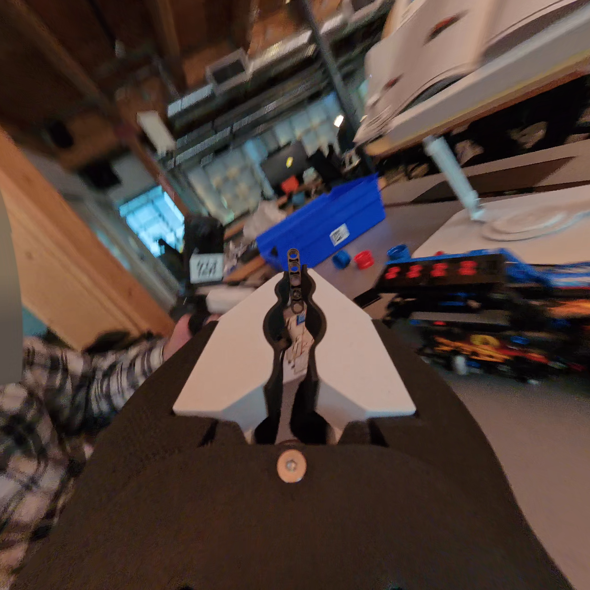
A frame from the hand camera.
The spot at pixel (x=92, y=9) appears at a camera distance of 265.6cm.
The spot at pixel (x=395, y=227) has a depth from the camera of 51.7cm.
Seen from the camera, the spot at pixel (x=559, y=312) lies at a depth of 12.7cm.
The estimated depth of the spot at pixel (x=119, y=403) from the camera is 33.3cm.
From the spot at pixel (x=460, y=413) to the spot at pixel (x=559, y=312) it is 11.5cm.
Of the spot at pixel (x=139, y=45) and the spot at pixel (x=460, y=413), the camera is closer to the spot at pixel (x=460, y=413).
